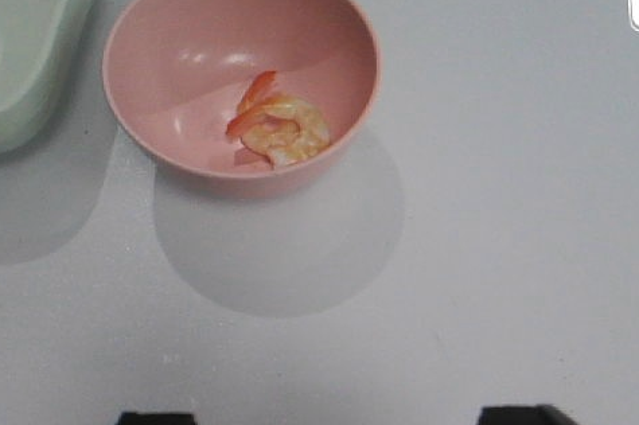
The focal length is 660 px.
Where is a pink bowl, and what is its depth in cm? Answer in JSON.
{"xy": [190, 43], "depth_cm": 35.8}
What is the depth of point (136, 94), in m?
0.330
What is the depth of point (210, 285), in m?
0.340
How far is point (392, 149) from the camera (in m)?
0.375
